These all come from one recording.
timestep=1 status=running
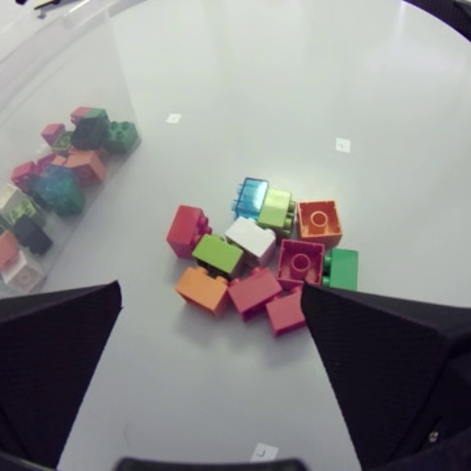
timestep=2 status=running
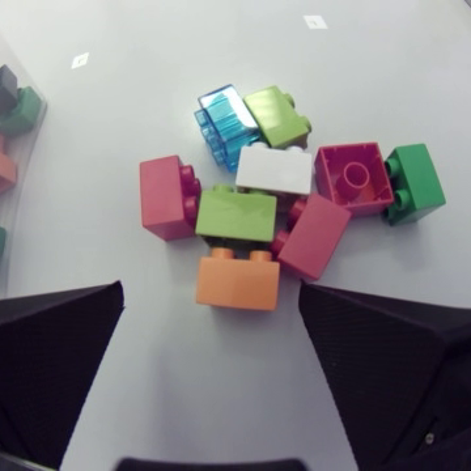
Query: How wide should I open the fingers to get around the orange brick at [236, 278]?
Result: ~19 mm
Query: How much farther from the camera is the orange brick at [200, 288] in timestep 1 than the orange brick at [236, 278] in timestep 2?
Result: 81 mm
